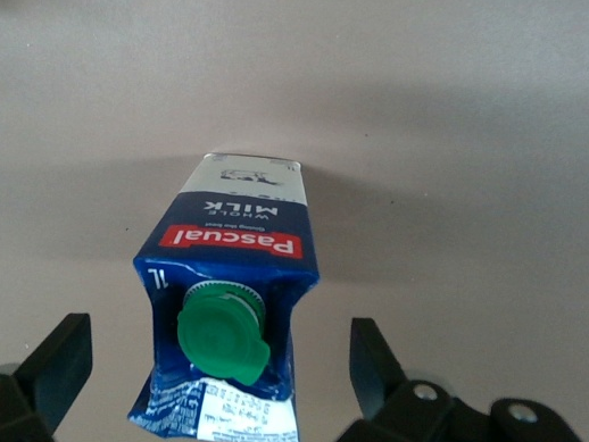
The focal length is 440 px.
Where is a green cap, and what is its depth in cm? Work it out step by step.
Pixel: (221, 318)
Endpoints: (214, 376), (236, 284)
Span in pixels = √((236 - 214)² + (376 - 284)²) = 95 px
Physical span ≈ 3.3 cm
Depth = focal length · physical span / span in pixels = 440 · 3.3 / 95 = 15.3 cm
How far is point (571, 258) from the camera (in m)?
0.352
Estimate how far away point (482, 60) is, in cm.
31.8
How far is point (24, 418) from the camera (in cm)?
8.6
